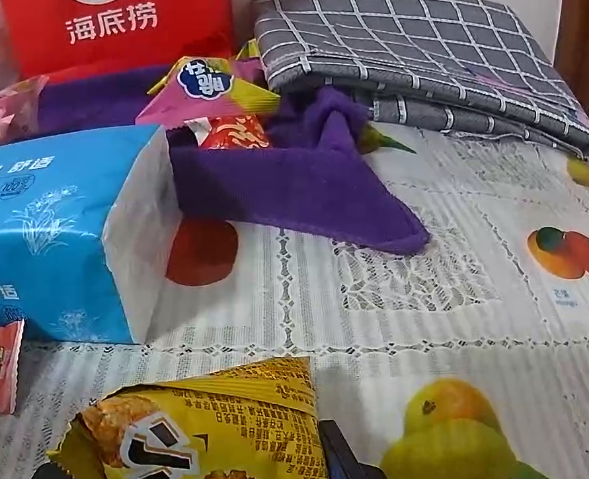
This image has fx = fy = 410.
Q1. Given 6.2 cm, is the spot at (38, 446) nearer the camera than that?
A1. No

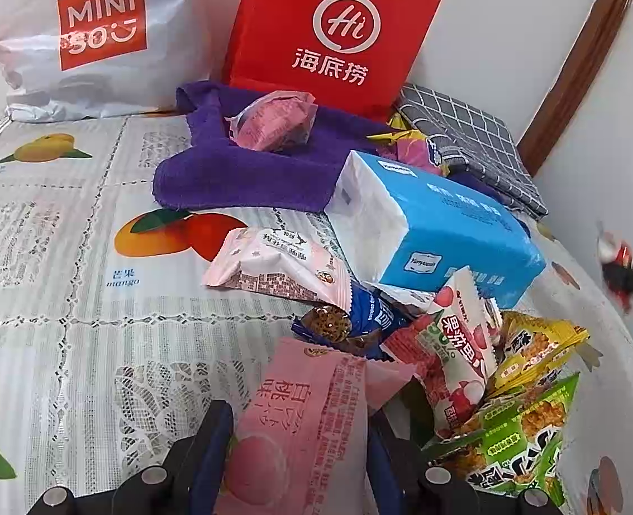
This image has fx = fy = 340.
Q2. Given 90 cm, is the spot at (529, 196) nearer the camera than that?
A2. Yes

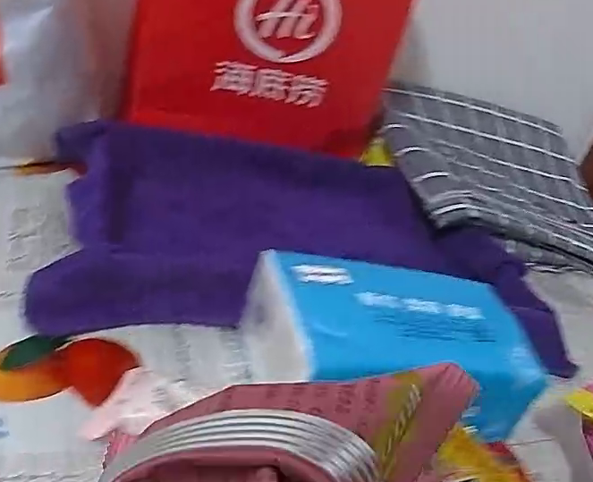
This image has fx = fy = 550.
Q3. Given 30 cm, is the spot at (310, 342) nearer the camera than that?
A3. Yes

